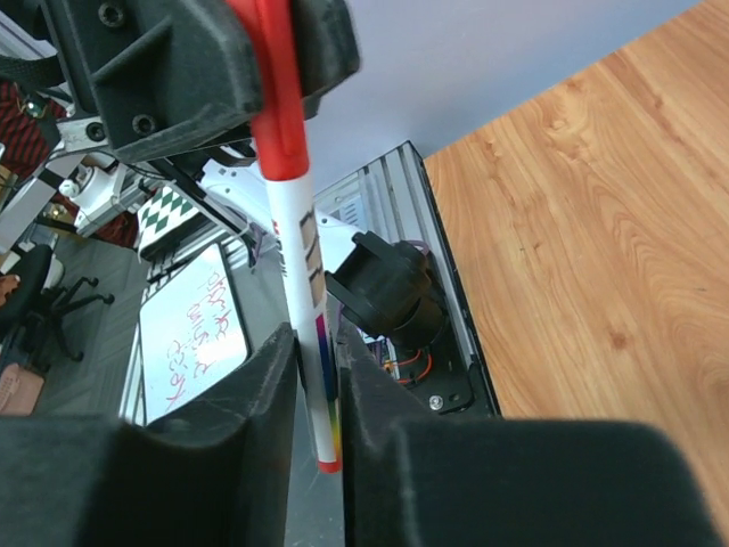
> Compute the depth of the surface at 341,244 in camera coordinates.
Seen from the camera, the surface at 341,244 lies at a depth of 44.7 centimeters.
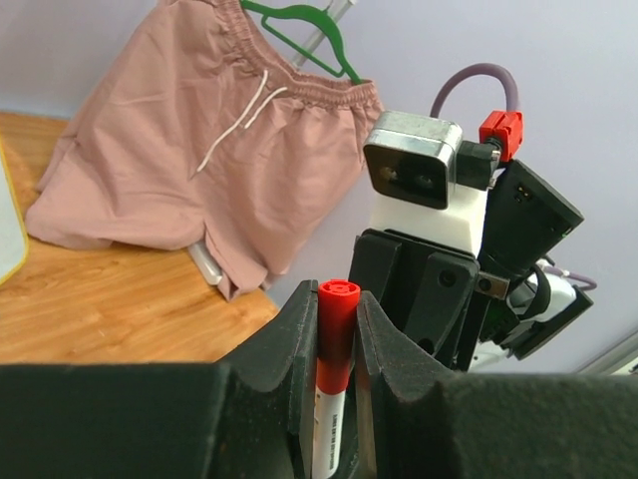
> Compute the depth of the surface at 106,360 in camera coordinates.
Seen from the camera, the surface at 106,360 lies at a depth of 53.2 centimeters.
